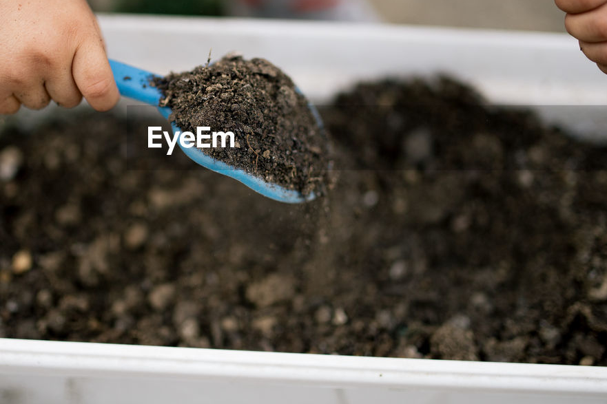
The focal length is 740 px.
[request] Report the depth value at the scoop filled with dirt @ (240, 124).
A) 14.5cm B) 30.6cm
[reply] B
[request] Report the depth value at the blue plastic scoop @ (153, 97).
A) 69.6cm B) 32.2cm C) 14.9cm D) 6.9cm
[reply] B
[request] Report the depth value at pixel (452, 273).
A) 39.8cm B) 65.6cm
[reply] A
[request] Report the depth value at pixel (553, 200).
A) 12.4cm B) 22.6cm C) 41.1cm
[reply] C
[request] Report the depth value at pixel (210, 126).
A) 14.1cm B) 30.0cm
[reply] B
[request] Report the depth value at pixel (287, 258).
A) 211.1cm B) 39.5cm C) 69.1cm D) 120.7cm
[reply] B
